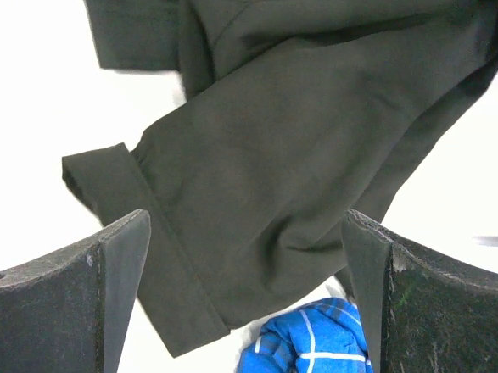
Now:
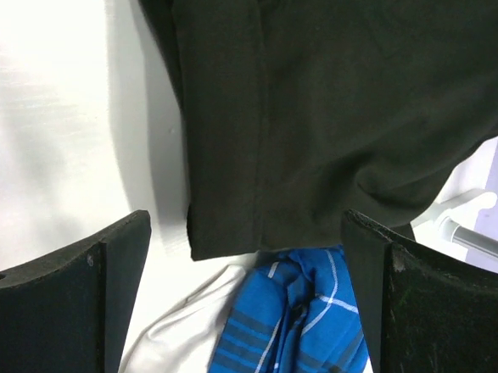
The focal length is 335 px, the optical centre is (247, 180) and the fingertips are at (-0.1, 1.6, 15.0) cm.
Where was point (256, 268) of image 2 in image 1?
[245, 348]
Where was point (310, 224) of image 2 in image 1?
[265, 293]
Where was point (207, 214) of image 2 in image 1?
[163, 319]
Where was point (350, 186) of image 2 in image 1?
[280, 251]
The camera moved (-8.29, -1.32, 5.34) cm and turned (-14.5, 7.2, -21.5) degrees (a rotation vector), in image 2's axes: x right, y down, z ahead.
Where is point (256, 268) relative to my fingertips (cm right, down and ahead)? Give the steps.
In image 1: (245, 348)
Lens distortion: small
Corrected for the turn = (245, 348) rotated by (14.5, -7.2, 21.5) degrees = (163, 237)
Parallax in x = 163 - 256 = -93 px
Pixels from centre = 163 - 247 = -84 px
Depth = (focal length × move right - pixels from centre × move ahead) / parallax = (335 × (-8.29) - (-84) × 5.34) / (-93) = (-2777.15 - (-448.56)) / (-93) = -2328.59 / (-93) = 25.0 cm
Right of the camera = (x - centre x) × depth / focal length = (256 - 247) × 25.0 / 335 = 0.7 cm
Down from the camera = (y - centre y) × depth / focal length = (268 - 180) × 25.0 / 335 = 6.6 cm
From the fingertips = (right, down, depth) - fingertips = (0.7, 6.6, 25.0) - (-0.1, 1.6, 15.0) = (0.8, 5.0, 10.0) cm
Between the fingers? no
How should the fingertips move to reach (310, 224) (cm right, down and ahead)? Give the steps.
In image 1: (265, 293)
Lens distortion: small
Corrected for the turn = (265, 293) rotated by (14.5, -7.2, 21.5) degrees = (198, 198)
Parallax in x = 198 - 310 = -112 px
Pixels from centre = 198 - 247 = -49 px
Depth = (focal length × move right - pixels from centre × move ahead) / parallax = (335 × (-8.29) - (-49) × 5.34) / (-112) = (-2777.15 - (-261.66)) / (-112) = -2515.49 / (-112) = 22.5 cm
Right of the camera = (x - centre x) × depth / focal length = (310 - 247) × 22.5 / 335 = 4.2 cm
Down from the camera = (y - centre y) × depth / focal length = (224 - 180) × 22.5 / 335 = 3.0 cm
From the fingertips = (right, down, depth) - fingertips = (4.2, 3.0, 22.5) - (-0.1, 1.6, 15.0) = (4.3, 1.4, 7.5) cm
Between the fingers? no
